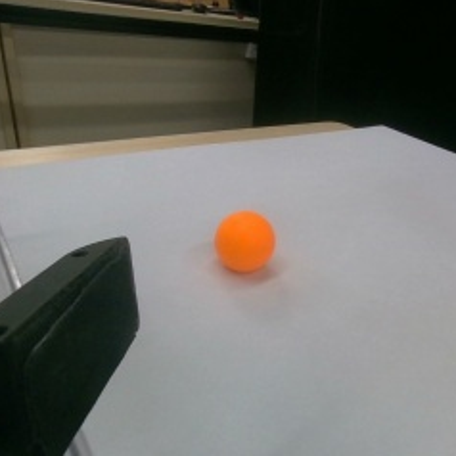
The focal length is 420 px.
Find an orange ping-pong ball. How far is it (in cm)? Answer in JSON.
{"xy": [244, 236], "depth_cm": 26.0}
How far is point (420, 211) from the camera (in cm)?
41.3
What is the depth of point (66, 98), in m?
1.393
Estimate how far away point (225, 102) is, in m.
1.796
